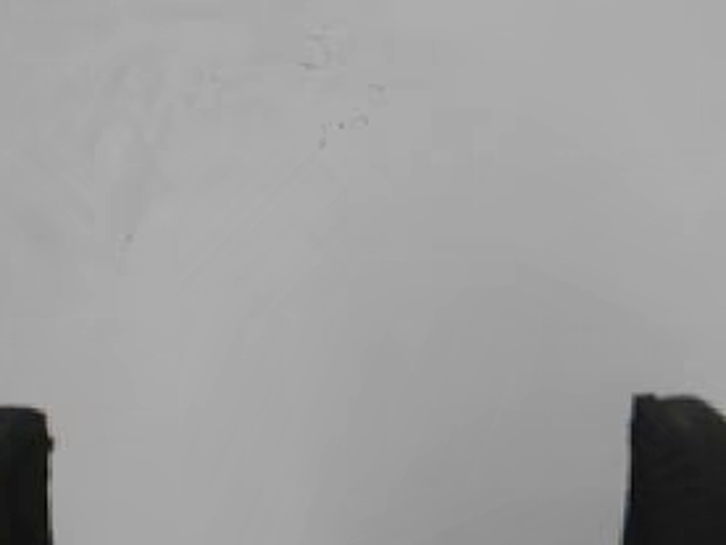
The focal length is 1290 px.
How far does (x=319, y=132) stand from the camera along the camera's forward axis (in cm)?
44.2

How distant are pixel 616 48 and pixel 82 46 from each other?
0.636 feet

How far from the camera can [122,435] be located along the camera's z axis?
1.244ft

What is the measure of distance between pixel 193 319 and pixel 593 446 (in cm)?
12.7

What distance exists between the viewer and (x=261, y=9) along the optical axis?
478 millimetres

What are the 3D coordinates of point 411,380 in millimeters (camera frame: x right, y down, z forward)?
(14, 32, 384)

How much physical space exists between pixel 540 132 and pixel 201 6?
14.0cm

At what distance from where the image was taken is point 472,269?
40.6 centimetres

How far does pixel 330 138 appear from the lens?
1.444 ft

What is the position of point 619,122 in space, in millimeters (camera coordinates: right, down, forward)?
(87, -51, 436)

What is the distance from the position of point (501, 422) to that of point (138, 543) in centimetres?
10.8

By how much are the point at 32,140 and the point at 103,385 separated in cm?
10.6

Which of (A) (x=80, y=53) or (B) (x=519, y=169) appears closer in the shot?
(B) (x=519, y=169)

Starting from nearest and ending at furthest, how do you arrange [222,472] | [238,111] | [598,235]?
[222,472] → [598,235] → [238,111]

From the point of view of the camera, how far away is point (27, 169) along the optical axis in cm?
44.0

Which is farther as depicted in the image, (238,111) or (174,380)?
(238,111)

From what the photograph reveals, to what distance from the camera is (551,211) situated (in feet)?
1.365

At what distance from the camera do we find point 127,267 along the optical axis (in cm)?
41.4

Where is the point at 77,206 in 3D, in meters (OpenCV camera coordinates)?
(-0.095, -0.022, 0.430)

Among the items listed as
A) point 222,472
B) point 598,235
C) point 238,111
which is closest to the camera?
point 222,472

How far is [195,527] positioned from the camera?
1.186 feet

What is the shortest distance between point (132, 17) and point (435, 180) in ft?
0.454
